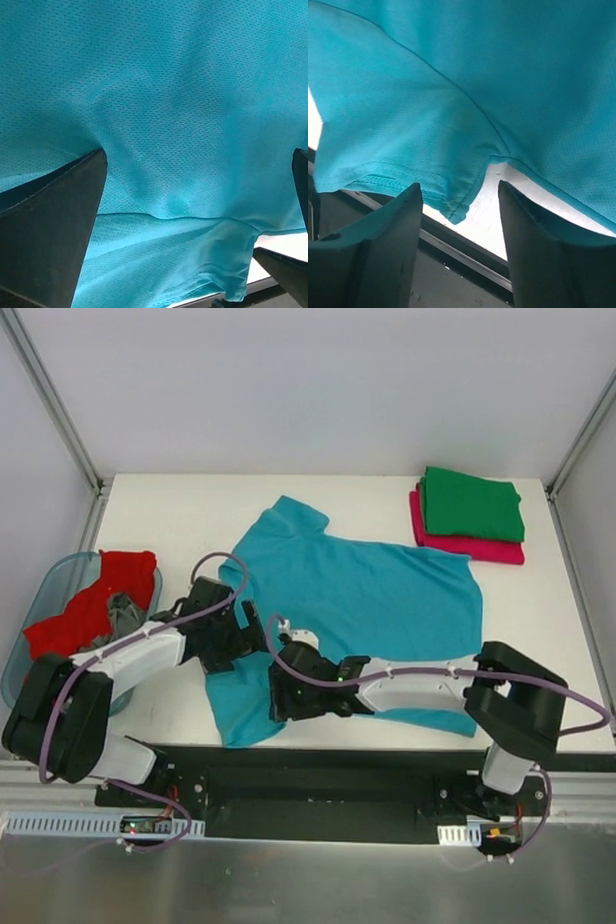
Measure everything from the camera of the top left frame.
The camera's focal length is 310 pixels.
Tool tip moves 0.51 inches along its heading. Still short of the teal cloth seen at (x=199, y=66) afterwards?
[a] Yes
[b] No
a

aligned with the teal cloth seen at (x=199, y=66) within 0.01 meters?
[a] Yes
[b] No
b

